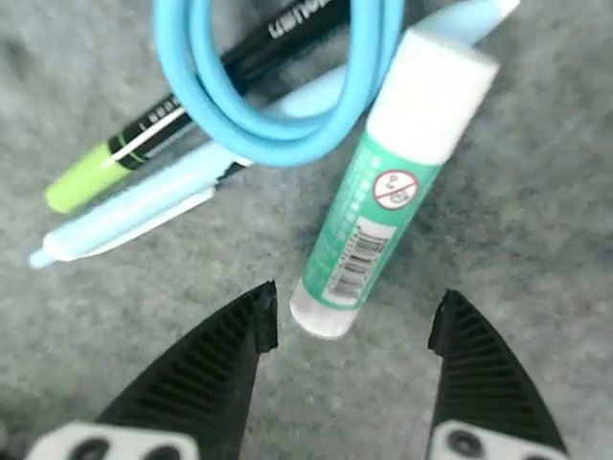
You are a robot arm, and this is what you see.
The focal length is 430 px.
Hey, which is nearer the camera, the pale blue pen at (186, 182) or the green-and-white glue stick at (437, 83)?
Pretty sure it's the green-and-white glue stick.
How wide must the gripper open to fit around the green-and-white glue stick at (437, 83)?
Around 2cm, I'd say.
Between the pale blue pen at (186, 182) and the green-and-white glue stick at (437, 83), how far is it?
Just about 7cm.
